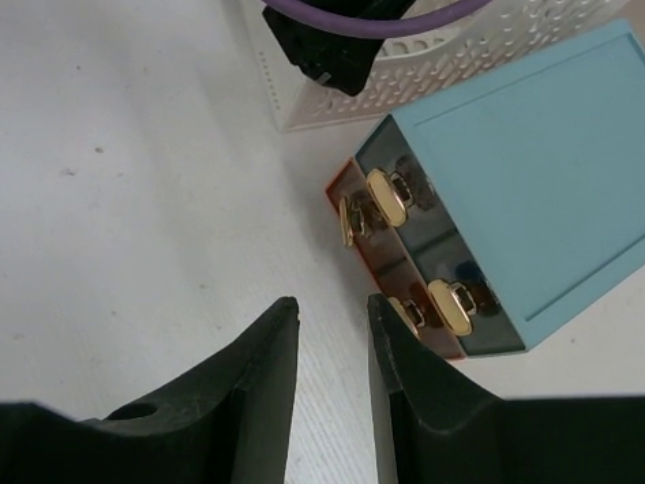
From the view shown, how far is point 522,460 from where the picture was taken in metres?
0.031

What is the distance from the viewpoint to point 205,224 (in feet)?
1.375

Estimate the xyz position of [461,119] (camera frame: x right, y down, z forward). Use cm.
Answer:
(8.6, -7.6, 33.0)

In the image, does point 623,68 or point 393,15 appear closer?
point 393,15

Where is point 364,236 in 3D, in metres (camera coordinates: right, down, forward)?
(0.033, -0.004, 0.410)

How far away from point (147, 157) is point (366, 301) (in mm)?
205

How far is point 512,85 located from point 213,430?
1.105 feet

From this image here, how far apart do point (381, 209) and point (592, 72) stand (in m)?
0.184

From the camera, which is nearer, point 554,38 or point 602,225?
point 602,225

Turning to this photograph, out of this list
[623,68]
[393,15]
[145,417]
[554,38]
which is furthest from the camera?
[554,38]

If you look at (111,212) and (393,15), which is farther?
(111,212)

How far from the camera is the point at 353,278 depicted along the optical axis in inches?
17.36

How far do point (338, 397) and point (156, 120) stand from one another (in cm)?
25.8

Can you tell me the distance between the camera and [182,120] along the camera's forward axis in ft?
1.429

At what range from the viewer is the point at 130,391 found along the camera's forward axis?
14.76 inches

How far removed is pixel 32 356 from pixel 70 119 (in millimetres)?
174

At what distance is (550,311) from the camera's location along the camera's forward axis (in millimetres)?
310

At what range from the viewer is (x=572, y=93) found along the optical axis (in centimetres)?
36.1

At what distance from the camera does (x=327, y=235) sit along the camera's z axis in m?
0.444

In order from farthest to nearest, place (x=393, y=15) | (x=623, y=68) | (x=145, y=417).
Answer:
(x=623, y=68) > (x=393, y=15) > (x=145, y=417)

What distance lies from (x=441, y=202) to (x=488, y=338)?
9.2cm

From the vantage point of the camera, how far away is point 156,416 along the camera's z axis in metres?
0.073

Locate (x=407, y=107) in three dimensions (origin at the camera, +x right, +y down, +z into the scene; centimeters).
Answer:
(5.1, -8.1, 31.9)
